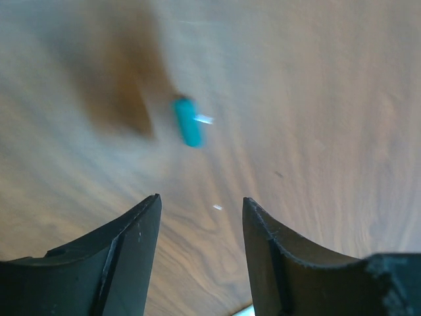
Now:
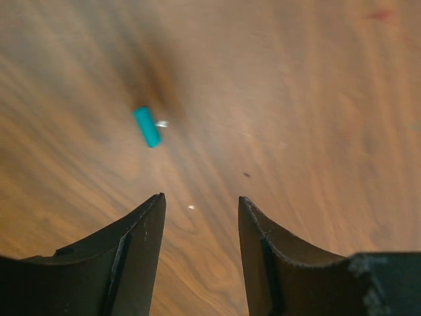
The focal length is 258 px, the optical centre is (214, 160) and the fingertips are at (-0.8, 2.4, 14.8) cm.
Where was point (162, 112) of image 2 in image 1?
[206, 106]
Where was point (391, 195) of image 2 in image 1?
[396, 192]
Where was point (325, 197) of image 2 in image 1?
[343, 195]
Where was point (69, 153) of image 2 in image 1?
[88, 150]
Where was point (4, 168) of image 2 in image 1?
[4, 168]
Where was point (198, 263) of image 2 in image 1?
[214, 261]
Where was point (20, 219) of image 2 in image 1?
[18, 226]
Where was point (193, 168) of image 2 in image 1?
[227, 168]
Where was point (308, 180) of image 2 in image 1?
[332, 179]
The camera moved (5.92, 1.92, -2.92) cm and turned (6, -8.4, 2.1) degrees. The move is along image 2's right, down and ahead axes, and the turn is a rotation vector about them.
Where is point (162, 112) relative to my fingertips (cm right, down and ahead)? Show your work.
Same point in image 1: (206, 106)
Lens distortion: small
Corrected for the turn = (206, 106) rotated by (-6, 8.4, -2.1) degrees = (242, 133)
Parallax in x = 242 - 162 = 80 px
Pixels from centre = 242 - 214 = 28 px
Depth = (focal length * move right - pixels from centre * move ahead) / parallax = (258 * 5.92 - 28 * (-2.92)) / 80 = (1527.36 - (-81.76)) / 80 = 1609.12 / 80 = 20.1 cm
Right of the camera = (x - centre x) * depth / focal length = (162 - 214) * 20.1 / 258 = -4.1 cm
Down from the camera = (y - centre y) * depth / focal length = (112 - 160) * 20.1 / 258 = -3.7 cm
Offset = (right, down, depth) - fingertips = (-4.1, -3.7, 20.1) - (-0.8, 2.4, 14.8) = (-3.3, -6.1, 5.3) cm
If I closed now, would that point be between the fingertips? no
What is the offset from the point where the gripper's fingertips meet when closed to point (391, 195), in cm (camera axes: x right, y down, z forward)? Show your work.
Same point in image 1: (396, 192)
Lens distortion: small
Corrected for the turn = (396, 192) rotated by (-6, 8.4, -2.1) degrees = (466, 217)
Parallax in x = 466 - 391 = 75 px
Pixels from centre = 466 - 214 = 252 px
Depth = (focal length * move right - pixels from centre * move ahead) / parallax = (258 * 5.92 - 252 * (-2.92)) / 75 = (1527.36 - (-735.84)) / 75 = 2263.2 / 75 = 30.2 cm
Right of the camera ~ 21.0 cm
Down from the camera ~ 4.2 cm
Offset = (right, down, depth) - fingertips = (21.0, 4.2, 30.2) - (-0.8, 2.4, 14.8) = (21.8, 1.8, 15.4) cm
If I closed now, would that point be between the fingertips? no
